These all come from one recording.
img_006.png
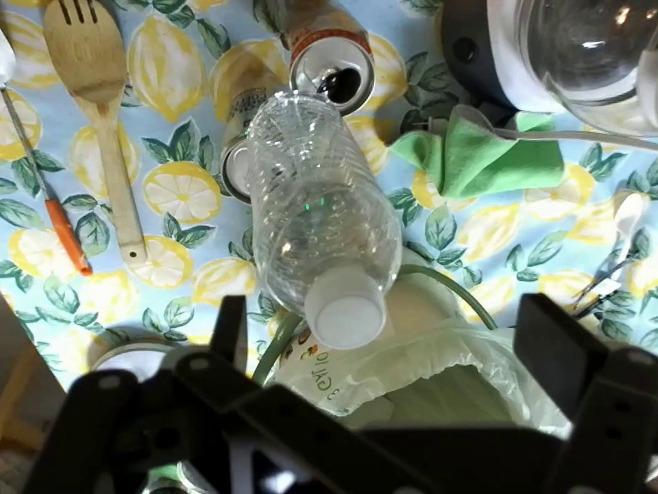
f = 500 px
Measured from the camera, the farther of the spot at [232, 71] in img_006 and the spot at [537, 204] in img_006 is the spot at [537, 204] in img_006.
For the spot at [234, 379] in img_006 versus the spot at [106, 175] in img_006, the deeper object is the spot at [106, 175] in img_006.
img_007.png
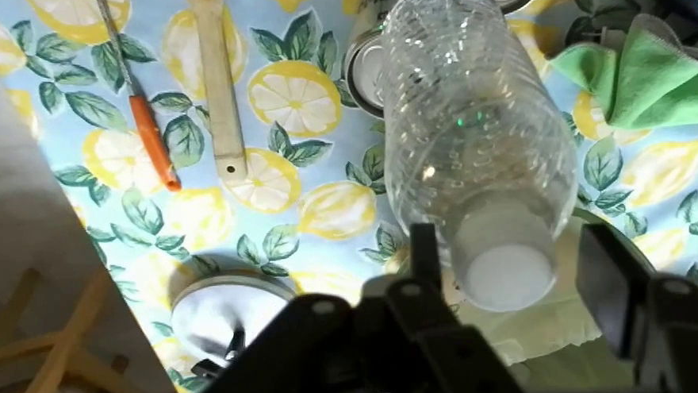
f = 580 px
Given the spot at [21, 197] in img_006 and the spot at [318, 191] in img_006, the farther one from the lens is the spot at [21, 197] in img_006.
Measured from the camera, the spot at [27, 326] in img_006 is 61 cm away.
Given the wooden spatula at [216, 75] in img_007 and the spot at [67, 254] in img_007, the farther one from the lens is the spot at [67, 254] in img_007.
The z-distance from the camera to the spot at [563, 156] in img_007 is 18 cm.
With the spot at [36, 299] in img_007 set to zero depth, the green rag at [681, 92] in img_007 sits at -143 cm.
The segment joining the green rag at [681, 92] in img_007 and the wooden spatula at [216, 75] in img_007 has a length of 38 cm.
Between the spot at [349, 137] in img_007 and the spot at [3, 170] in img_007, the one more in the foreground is the spot at [349, 137] in img_007.
